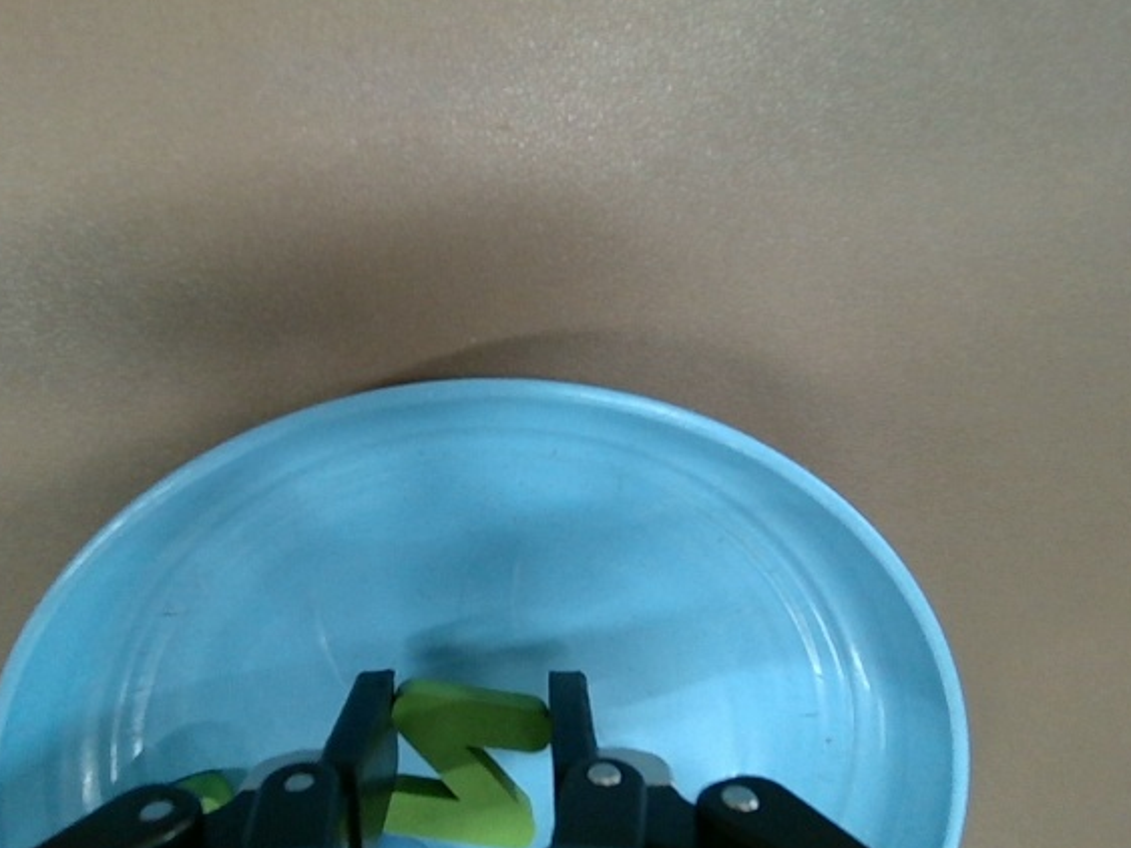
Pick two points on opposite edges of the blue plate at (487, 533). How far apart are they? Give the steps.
Actual span ≈ 16.7 cm
Edges: (30, 621), (942, 640)
Apparent span = √((942 - 30)² + (640 - 621)²) = 912 px
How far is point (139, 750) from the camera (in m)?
0.167
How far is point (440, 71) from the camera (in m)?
0.139
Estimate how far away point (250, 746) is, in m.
0.172
